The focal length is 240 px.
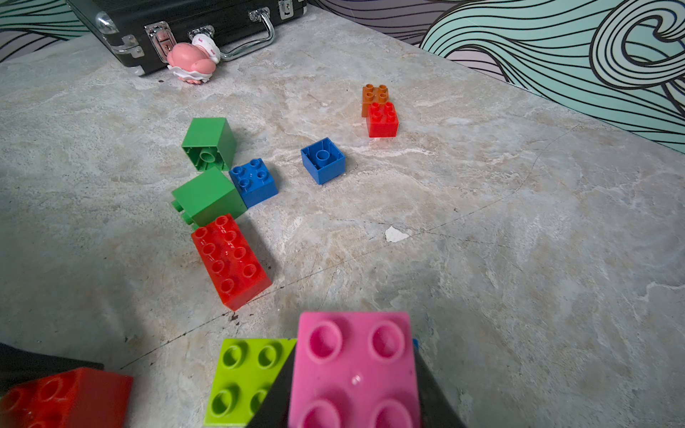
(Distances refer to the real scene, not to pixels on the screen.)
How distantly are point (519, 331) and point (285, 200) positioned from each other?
214 mm

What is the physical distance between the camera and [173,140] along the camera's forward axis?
25.5cm

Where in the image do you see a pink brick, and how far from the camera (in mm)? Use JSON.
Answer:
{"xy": [356, 371], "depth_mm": 64}

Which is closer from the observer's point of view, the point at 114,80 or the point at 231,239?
the point at 231,239

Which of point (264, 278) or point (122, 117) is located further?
point (122, 117)

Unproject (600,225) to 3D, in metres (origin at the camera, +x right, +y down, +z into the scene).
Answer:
(0.250, 0.013, 0.239)

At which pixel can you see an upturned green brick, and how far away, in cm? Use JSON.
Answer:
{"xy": [209, 143], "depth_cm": 22.8}

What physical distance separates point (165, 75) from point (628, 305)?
53.7 centimetres

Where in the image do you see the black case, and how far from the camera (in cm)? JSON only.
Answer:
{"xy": [186, 22], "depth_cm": 32.7}

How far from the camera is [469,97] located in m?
0.343

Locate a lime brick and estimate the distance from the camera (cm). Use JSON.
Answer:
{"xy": [244, 377], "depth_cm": 11.1}

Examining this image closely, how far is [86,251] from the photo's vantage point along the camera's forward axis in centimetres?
18.7

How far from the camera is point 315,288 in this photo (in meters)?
0.185

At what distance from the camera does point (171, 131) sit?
26.2 centimetres

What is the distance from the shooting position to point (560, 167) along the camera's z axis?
27.9 centimetres

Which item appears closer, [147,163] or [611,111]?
[147,163]

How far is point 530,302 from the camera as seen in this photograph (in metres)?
0.192

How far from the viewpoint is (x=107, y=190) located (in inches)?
8.56

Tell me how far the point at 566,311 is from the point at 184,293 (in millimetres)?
293

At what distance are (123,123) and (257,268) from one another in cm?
23.8

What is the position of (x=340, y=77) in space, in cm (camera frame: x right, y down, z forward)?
(-1.1, -17.7, 34.1)

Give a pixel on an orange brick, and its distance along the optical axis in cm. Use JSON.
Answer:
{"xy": [374, 95], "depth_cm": 29.9}

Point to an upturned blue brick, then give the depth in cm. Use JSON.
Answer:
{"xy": [323, 159], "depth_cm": 23.6}
